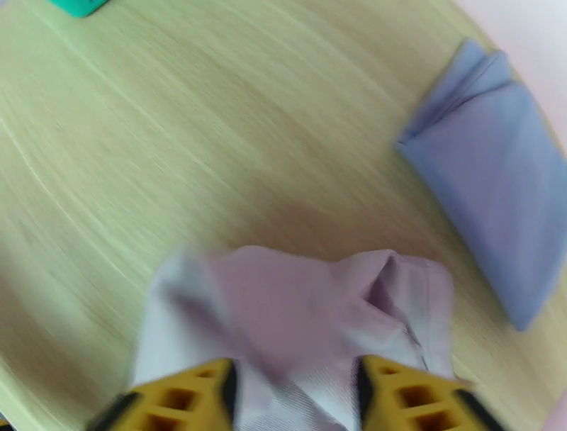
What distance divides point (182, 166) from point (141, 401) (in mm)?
145

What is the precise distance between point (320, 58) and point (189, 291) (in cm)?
18.1

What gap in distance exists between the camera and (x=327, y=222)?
191 millimetres

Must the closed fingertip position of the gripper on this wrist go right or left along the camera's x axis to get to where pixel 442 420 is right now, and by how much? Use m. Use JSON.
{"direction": "right", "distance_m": 0.036}

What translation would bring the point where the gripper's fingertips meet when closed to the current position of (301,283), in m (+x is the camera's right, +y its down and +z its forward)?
(0.002, -0.014, 0.081)

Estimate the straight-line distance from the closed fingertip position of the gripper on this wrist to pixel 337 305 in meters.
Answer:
0.084

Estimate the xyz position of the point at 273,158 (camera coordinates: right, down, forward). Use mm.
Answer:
(-13, -41, 185)

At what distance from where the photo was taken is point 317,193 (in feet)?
0.624

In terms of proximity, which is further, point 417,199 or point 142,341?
point 417,199

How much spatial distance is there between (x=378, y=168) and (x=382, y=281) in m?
0.077

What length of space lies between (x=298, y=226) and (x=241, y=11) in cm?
17.0

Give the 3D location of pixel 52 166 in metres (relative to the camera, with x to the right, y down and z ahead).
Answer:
(-0.172, -0.041, 0.154)

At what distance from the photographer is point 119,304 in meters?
0.163

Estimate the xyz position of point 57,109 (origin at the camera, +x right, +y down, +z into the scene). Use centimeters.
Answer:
(-17.8, -8.6, 15.3)

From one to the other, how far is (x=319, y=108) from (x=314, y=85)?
0.018 metres

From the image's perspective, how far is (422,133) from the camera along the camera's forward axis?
0.598ft

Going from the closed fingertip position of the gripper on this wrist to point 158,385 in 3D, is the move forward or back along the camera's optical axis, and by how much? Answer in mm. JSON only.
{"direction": "back", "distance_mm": 24}

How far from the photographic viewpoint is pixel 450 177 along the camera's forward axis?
0.184 meters

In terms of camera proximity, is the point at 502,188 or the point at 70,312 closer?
the point at 70,312

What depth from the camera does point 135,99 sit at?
0.167 metres

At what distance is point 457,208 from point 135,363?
250 millimetres

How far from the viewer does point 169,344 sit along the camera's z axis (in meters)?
0.152

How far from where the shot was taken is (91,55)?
15.8cm

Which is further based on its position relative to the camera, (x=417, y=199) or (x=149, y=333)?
(x=417, y=199)

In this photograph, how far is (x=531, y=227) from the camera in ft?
0.656
